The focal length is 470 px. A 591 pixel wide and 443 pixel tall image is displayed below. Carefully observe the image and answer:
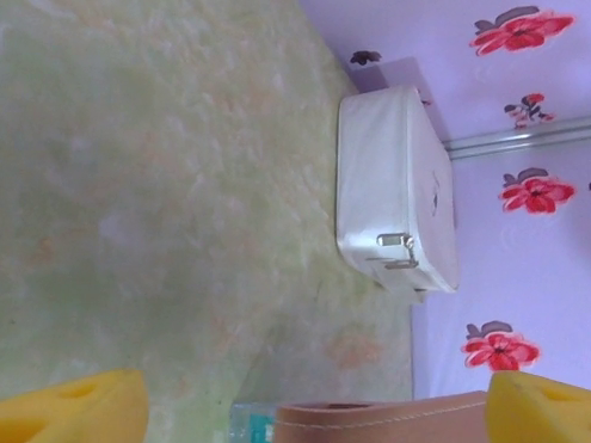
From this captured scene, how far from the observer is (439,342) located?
2.661 feet

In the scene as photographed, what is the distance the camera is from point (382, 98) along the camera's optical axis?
562mm

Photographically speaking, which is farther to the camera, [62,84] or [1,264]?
[62,84]

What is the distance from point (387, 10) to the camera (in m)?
0.552

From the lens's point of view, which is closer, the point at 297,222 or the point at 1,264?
the point at 1,264

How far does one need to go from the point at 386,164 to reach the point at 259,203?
19.2 centimetres

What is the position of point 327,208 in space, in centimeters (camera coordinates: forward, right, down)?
(52.7, 3.6, -1.5)

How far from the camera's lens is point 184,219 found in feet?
1.027

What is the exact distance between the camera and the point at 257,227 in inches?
15.44

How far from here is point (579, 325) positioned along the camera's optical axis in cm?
71.9

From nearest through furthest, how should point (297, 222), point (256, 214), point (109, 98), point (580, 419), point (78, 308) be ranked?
point (580, 419)
point (78, 308)
point (109, 98)
point (256, 214)
point (297, 222)

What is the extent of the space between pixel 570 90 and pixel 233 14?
56.3 centimetres

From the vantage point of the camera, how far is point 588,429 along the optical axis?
0.219 feet

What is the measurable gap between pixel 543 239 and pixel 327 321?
0.482 meters

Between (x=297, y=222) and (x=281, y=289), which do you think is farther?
(x=297, y=222)

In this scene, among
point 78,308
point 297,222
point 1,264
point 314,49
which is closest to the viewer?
point 1,264

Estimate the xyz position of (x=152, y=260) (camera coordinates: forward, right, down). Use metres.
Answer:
(0.283, -0.086, 0.024)

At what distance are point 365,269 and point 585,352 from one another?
418 millimetres

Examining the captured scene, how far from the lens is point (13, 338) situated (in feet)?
0.679

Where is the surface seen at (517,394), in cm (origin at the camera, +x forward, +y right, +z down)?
(7.8, 3.8, 2.9)

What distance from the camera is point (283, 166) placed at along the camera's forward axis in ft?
1.456

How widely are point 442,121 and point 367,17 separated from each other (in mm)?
304

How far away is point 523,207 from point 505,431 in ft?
2.659
